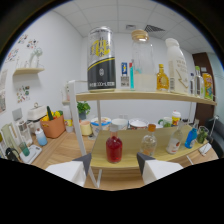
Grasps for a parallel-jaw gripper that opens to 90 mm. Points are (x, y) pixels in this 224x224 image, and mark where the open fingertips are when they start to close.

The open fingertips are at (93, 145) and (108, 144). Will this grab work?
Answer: No

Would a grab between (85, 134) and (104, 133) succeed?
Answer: No

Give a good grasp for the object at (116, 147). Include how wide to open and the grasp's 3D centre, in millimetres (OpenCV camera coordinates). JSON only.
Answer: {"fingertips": [[102, 134], [126, 141]], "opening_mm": 58, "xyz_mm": [3, 55, 182]}

